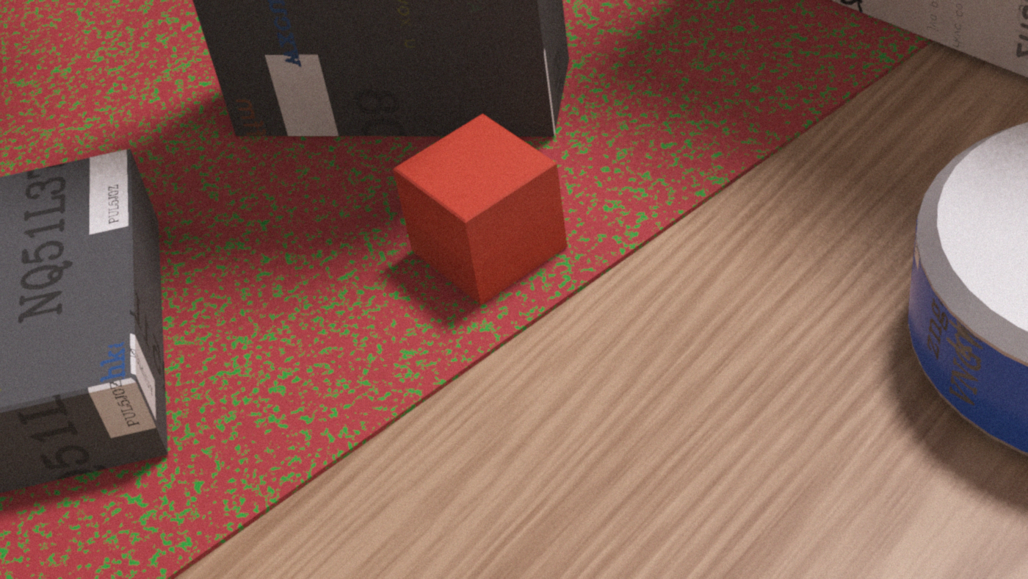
Question: Which is the more distant of point (748, 31) and point (34, 265)? Reply in plain English.
Answer: Looks like point (748, 31).

Question: Give me the depth of the block at (482, 207). In centimeters, please. Reply in plain English.
Answer: Close to 35.1 centimetres.

Question: Estimate the distance between the camera and point (976, 112). In centimeters, please. Reply in plain English.
Answer: Estimated at 40.0 centimetres.

Question: Camera distance of point (402, 195)? In centimeters, please. Reply in plain English.
Answer: I'd say 36.9 centimetres.

Question: depth from camera for point (345, 11)
In centimeters, please. Reply in plain English.
Answer: Roughly 39.0 centimetres.

Question: Check: point (675, 348) nearer than 20 centimetres to camera?
Answer: no

Question: What's the distance from my viewpoint to point (96, 259)? In centimeters, please. Reply in plain English.
Answer: 35.6 centimetres from the camera.

